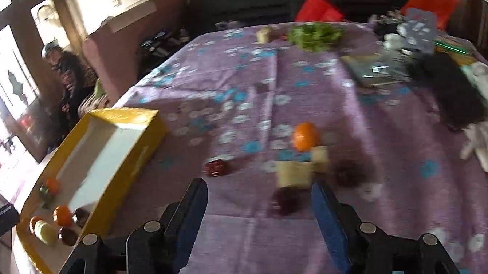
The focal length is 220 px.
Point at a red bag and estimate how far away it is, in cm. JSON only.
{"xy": [317, 9], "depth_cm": 93.7}
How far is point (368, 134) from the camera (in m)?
0.248
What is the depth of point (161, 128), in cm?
33.5
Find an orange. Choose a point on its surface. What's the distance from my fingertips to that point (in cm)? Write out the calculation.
Where the fingertips would meet: pixel (260, 187), depth: about 12.9 cm
Orange: pixel (305, 137), depth: about 25.0 cm
Forward = object depth - fingertip depth = 25.0 - 12.9 = 12.1 cm
Right of the fingertips: about 5.2 cm
Down from the fingertips: about -2.3 cm
Straight-line distance = sqrt(forward^2 + right^2 + down^2) = sqrt(12.1^2 + 5.2^2 + (-2.3)^2) = 13.4 cm
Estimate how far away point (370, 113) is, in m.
0.273
